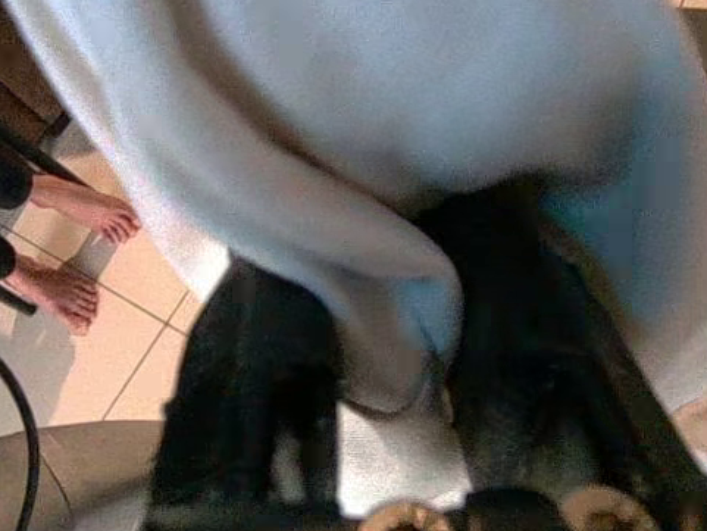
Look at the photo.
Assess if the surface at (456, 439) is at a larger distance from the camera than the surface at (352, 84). Yep
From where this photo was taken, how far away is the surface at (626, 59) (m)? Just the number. 0.060
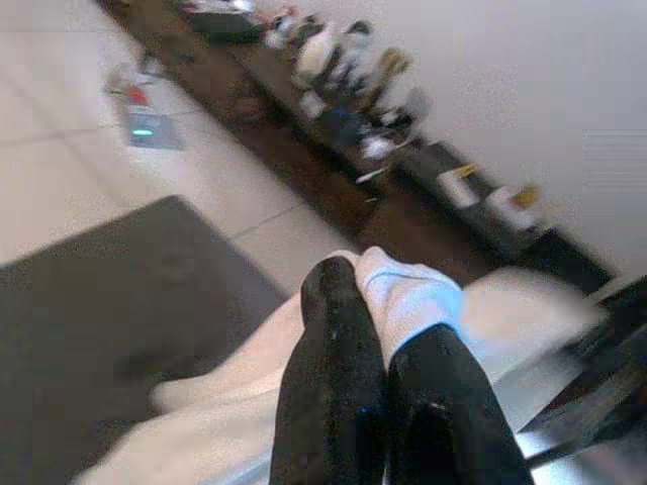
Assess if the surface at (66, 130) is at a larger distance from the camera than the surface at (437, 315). Yep
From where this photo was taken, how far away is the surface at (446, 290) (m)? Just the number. 0.083
